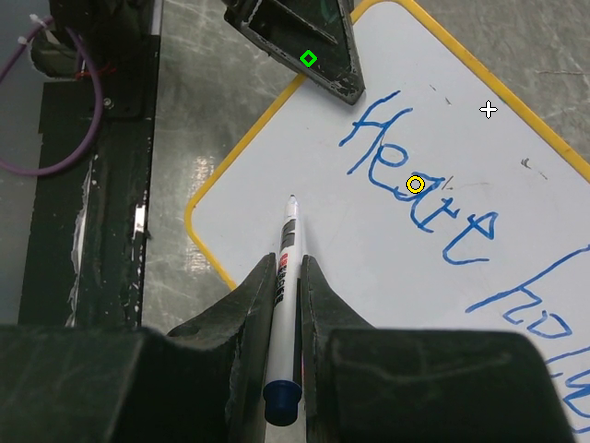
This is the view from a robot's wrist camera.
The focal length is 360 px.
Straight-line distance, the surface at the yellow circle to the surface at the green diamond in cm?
10 cm

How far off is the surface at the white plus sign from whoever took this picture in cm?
20 cm

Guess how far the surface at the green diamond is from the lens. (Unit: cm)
22 cm

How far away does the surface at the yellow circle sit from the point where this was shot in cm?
22 cm

